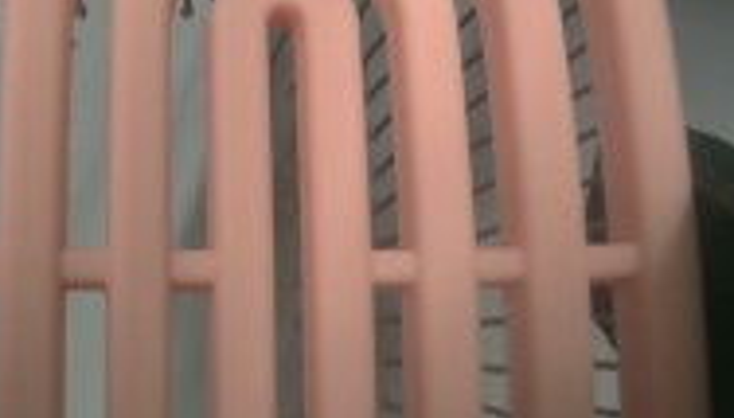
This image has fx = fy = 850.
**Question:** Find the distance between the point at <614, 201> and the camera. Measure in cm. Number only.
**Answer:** 8.2

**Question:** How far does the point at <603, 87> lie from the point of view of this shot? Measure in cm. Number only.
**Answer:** 8.3

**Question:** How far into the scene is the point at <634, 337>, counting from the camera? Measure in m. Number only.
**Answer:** 0.079

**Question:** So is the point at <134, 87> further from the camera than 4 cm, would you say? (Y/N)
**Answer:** Y.

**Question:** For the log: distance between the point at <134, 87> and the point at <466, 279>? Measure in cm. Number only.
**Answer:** 3.3

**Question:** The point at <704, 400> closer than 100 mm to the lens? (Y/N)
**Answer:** Y.

